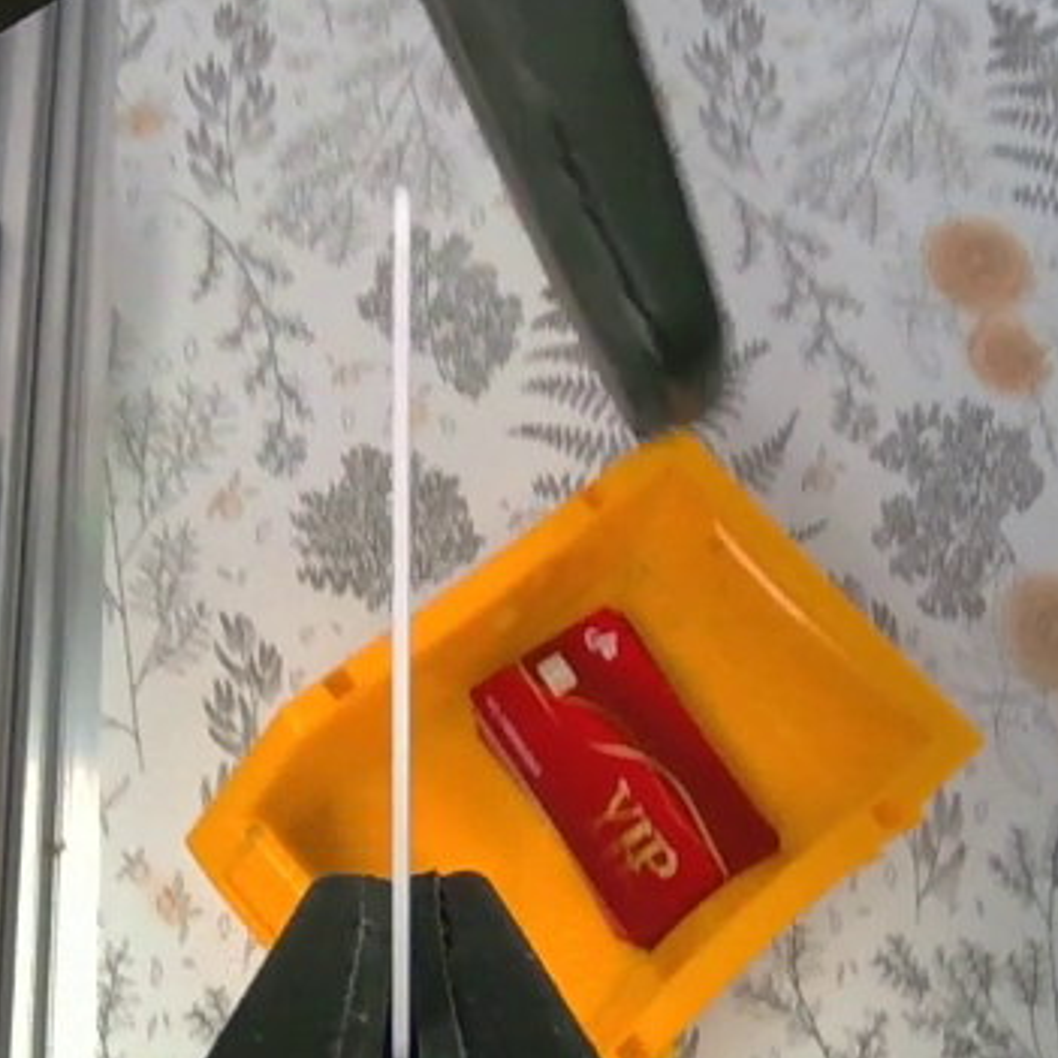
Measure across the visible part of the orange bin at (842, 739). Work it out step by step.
True size ≈ 11.7 cm
Edge pixels: (478, 570), (801, 911)
Size in pixels = √((801 - 478)² + (911 - 570)²) = 470 px
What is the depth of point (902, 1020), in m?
0.378
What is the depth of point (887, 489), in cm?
44.9
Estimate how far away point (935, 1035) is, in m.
0.376
